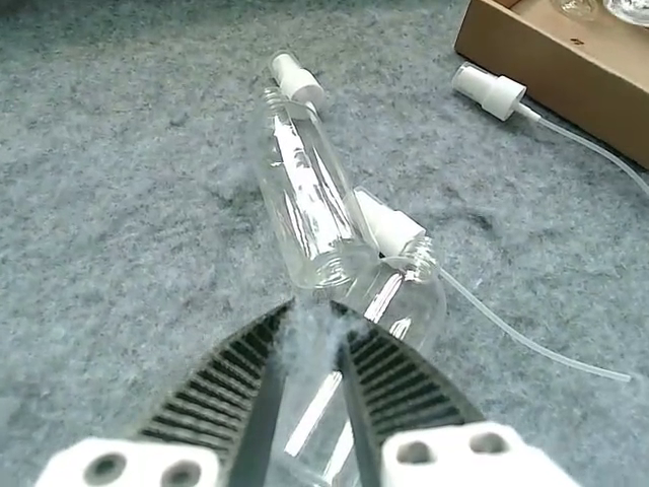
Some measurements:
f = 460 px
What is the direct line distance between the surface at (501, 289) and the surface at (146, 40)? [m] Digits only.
0.262
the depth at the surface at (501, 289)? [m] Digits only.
0.230
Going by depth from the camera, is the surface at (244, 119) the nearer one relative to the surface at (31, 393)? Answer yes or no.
no
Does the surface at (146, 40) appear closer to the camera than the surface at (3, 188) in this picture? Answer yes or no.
no
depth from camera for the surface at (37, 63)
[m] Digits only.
0.274
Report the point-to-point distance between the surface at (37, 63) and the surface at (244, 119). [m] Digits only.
0.130
